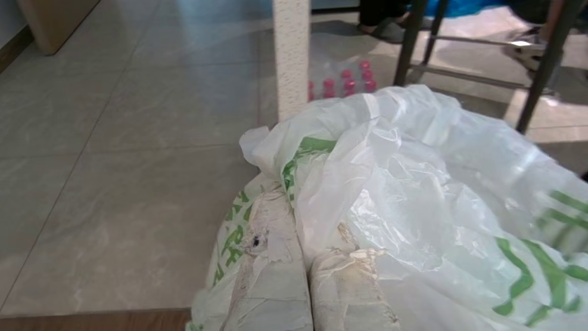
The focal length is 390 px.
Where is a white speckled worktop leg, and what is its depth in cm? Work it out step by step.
Pixel: (291, 36)
Endpoints: (276, 60), (308, 59)
Span in the image = sqrt((308 - 276)**2 + (60 - 59)**2) = 32 px
True span ~ 4.0 cm
Distance from the camera = focal length * true span / span in the image = 390 * 4.0 / 32 = 48.8 cm
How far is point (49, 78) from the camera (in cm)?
170.8
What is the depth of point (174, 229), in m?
1.04
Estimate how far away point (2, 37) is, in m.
1.81
